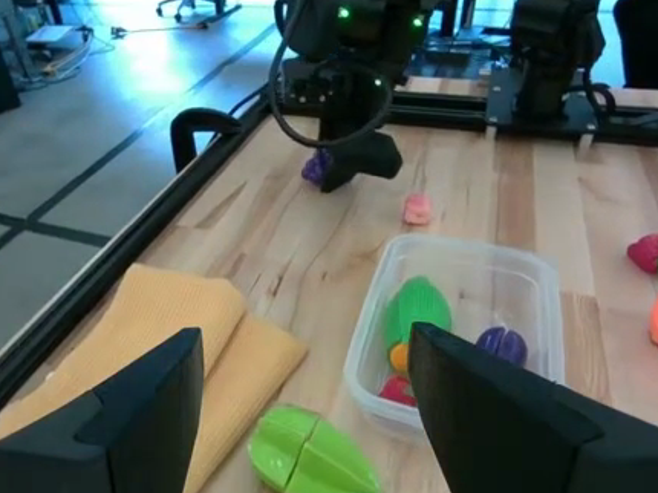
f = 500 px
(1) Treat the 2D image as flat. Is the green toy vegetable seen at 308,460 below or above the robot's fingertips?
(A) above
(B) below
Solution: (B) below
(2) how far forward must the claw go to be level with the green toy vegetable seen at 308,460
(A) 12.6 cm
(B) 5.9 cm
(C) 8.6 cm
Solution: (A) 12.6 cm
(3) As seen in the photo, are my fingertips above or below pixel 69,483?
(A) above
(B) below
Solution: (A) above
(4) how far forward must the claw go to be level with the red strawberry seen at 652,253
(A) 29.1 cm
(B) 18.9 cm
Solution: (A) 29.1 cm
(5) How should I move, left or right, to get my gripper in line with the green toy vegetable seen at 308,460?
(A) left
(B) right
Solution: (B) right
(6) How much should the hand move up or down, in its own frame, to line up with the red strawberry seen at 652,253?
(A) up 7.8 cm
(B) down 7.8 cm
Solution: (B) down 7.8 cm
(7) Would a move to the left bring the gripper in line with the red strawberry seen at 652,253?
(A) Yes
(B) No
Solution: (B) No
